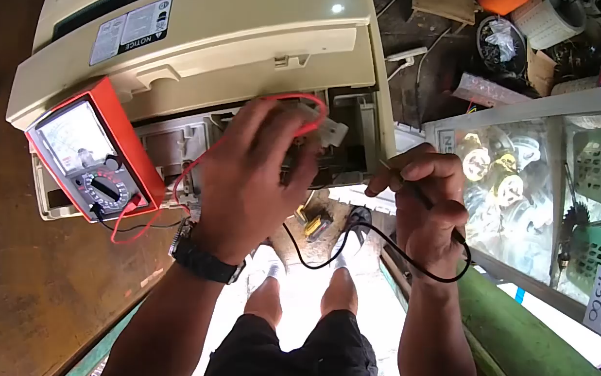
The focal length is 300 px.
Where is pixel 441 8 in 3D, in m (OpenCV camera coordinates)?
(0.561, -0.721, 0.946)

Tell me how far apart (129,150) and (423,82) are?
3.768 ft

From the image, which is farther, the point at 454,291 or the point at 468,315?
the point at 468,315

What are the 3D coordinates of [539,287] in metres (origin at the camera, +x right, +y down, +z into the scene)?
(0.482, 0.199, 0.435)

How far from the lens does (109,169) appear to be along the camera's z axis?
27.7cm

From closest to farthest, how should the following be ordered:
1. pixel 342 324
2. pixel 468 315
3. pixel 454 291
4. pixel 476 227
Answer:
pixel 454 291 < pixel 468 315 < pixel 342 324 < pixel 476 227

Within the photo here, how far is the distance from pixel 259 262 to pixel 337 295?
0.430 meters

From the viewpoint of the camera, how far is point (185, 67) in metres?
0.258

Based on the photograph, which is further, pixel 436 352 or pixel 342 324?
pixel 342 324

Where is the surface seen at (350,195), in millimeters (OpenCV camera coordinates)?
(201, 28, 1206)

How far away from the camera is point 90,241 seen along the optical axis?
60.9 cm

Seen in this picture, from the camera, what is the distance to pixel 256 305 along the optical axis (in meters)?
0.905

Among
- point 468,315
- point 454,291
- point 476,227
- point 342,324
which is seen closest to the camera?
point 454,291

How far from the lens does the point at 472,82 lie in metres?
0.893

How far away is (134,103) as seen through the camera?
0.946 feet

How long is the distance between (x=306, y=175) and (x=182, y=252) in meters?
0.133

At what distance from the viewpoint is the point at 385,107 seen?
29.6 cm

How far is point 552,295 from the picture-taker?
1.334 feet

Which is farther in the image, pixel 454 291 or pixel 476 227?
pixel 476 227

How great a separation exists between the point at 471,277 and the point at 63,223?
3.555 feet

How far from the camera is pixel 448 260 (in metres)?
0.231

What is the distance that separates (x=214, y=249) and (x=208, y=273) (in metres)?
0.024

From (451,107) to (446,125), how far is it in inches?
14.63
